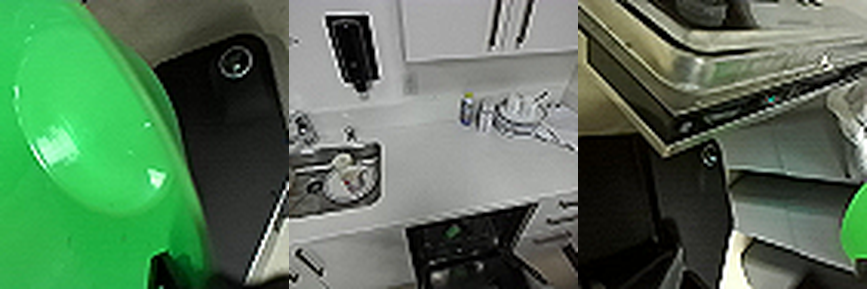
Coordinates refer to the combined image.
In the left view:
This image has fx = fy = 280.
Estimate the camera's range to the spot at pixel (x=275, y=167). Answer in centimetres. Around 46.3 centimetres
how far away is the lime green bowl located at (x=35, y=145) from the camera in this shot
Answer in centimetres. Around 20.4 centimetres
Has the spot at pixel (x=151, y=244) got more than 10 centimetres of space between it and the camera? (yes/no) Yes
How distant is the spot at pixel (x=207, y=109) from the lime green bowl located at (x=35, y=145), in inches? Around 14.7 inches
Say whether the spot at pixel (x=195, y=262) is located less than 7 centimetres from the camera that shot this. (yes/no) No
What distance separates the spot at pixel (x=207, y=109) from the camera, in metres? Around 0.515 metres
